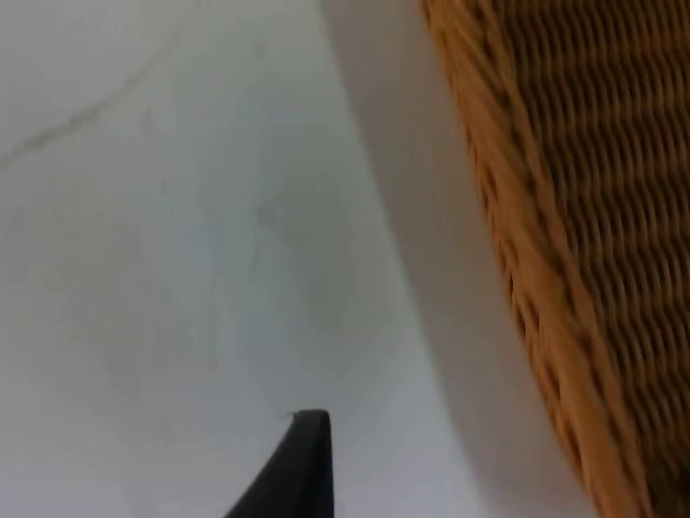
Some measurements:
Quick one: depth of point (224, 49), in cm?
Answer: Roughly 24.9 centimeters.
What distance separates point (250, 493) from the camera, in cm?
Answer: Roughly 12.0 centimeters.
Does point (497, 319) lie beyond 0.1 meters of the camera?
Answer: Yes.
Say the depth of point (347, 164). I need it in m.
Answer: Roughly 0.254 meters.
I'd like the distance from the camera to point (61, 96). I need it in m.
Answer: Roughly 0.233 meters.
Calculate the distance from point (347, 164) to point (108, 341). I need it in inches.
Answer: Roughly 4.2 inches.
